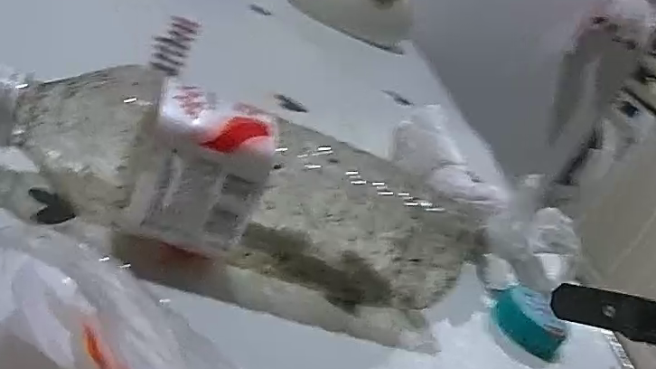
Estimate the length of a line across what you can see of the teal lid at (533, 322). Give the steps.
Physical size ≈ 4.7 cm
Edges: (496, 298), (563, 342)
Size in pixels = √((563 - 496)² + (342 - 298)²) = 80 px
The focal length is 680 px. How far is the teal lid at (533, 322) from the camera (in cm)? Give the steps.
Depth = focal length · physical size / size in pixels = 680 · 4.7 / 80 = 40.0 cm
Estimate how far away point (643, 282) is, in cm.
232.6
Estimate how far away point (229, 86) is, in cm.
48.4
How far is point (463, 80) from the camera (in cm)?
112.6
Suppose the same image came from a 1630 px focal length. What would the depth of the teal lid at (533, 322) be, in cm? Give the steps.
Depth = focal length · physical size / size in pixels = 1630 · 4.7 / 80 = 95.8 cm
